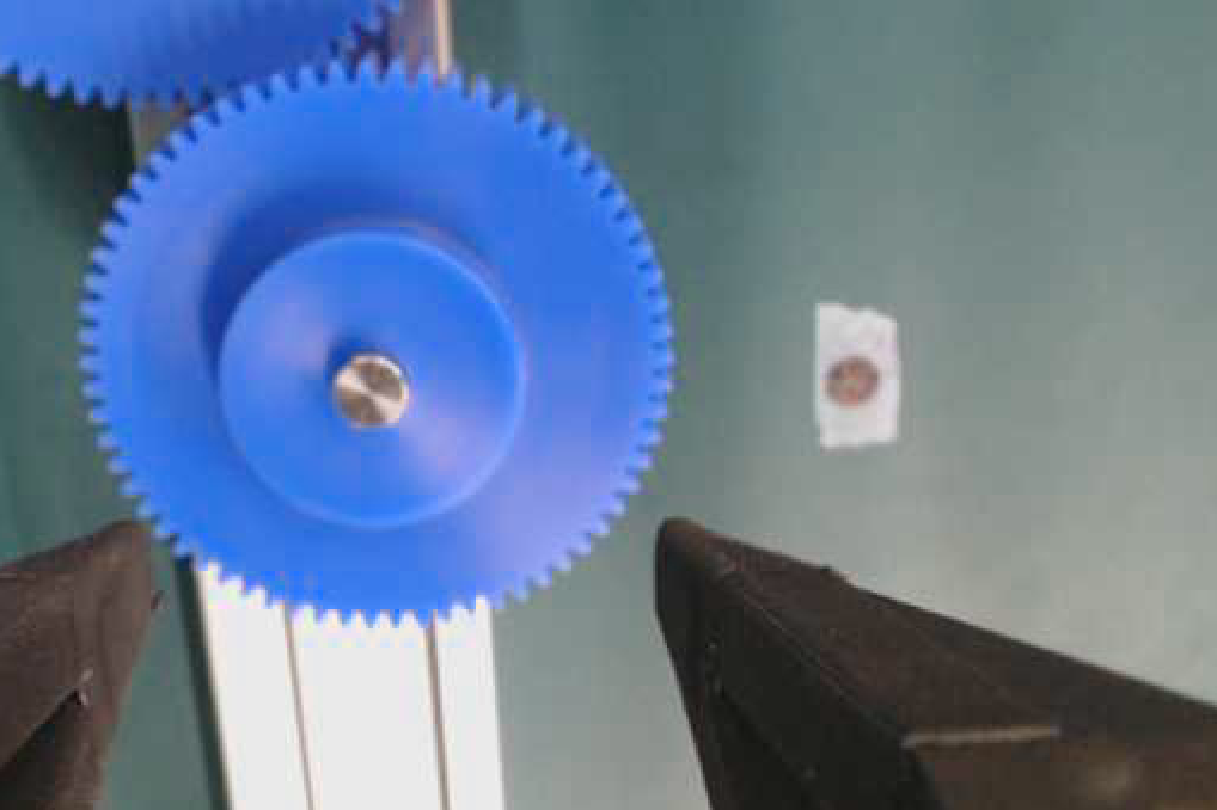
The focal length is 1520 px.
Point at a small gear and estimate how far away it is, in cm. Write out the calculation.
Pixel: (376, 338)
Endpoints: (84, 342), (670, 342)
Size in the image = 670 - 84 = 586 px
True size ≈ 10.1 cm
Distance from the camera = focal length * true size / size in the image = 1520 * 10.1 / 586 = 26.2 cm
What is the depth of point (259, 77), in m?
0.26
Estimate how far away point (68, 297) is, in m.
0.33
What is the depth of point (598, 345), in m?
0.26
